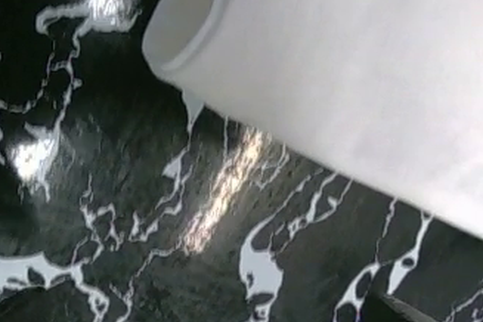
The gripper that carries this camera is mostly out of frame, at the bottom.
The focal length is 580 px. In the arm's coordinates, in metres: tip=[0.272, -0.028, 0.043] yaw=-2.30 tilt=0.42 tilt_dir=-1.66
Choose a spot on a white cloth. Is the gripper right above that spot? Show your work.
White cloth: pixel (463, 39)
Going straight down, the gripper lands at: (167, 232)
Offset right in the image ≈ 0.092 m
Offset up in the image ≈ 0.051 m
Image right, in the arm's axes = (cos(yaw), sin(yaw)) = (cos(-2.30), sin(-2.30)) = (-0.666, -0.746)
Image up, in the arm's axes = (-sin(yaw), cos(yaw)) = (0.746, -0.666)
Move = offset right · image right + offset up · image up = 0.092 · (-0.666, -0.746) + 0.051 · (0.746, -0.666) = (-0.023, -0.103) m
New position = tip + move = (0.272, -0.028) + (-0.023, -0.103) = (0.249, -0.131) m
Length of the move = √((-0.023)² + (-0.103)²) = 0.106 m
Lined up (within 0.02 m)? 0.106 ≥ 0.02, so no
